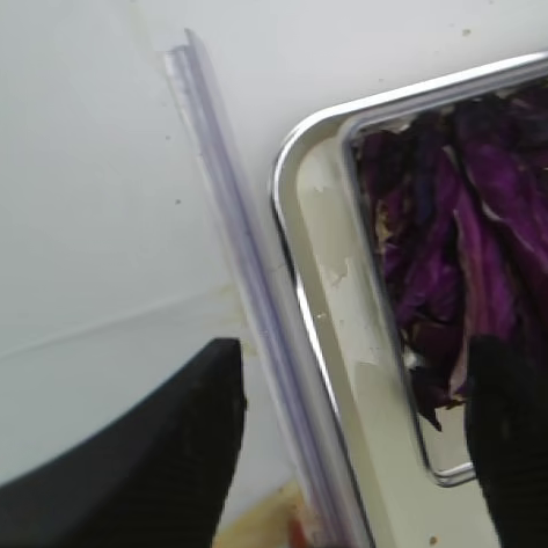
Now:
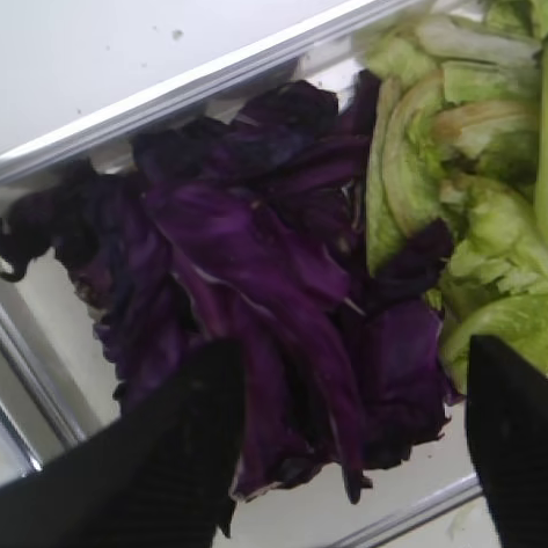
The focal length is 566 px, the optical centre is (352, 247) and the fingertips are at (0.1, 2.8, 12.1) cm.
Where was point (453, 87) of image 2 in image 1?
out of view
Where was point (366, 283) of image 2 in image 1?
out of view
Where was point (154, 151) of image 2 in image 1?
[468, 115]
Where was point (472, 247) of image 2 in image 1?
out of view
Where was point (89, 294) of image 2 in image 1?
[387, 218]
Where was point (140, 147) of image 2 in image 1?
[460, 110]
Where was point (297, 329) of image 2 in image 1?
[542, 266]
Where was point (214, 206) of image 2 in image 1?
[500, 164]
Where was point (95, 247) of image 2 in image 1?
[398, 183]
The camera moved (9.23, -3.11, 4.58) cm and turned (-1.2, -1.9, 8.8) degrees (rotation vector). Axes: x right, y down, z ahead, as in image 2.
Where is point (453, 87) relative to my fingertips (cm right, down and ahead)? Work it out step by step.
In image 1: out of view, so can't triangulate
Depth by eye ~ 16.9 cm
Right of the camera = (x - centre x) * depth / focal length = (453 - 352) * 16.9 / 566 = 3.0 cm
Down from the camera = (y - centre y) * depth / focal length = (87 - 247) * 16.9 / 566 = -4.8 cm
Offset = (right, down, depth) - fingertips = (3.0, -4.8, 16.9) - (0.1, 2.8, 12.1) = (2.9, -7.6, 4.8) cm
Between the fingers? no
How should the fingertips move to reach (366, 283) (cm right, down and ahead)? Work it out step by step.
In image 1: out of view, so can't triangulate
Depth by eye ~ 17.8 cm
Right of the camera = (x - centre x) * depth / focal length = (366 - 352) * 17.8 / 566 = 0.4 cm
Down from the camera = (y - centre y) * depth / focal length = (283 - 247) * 17.8 / 566 = 1.1 cm
Offset = (right, down, depth) - fingertips = (0.4, 1.1, 17.8) - (0.1, 2.8, 12.1) = (0.3, -1.7, 5.7) cm
Between the fingers? no
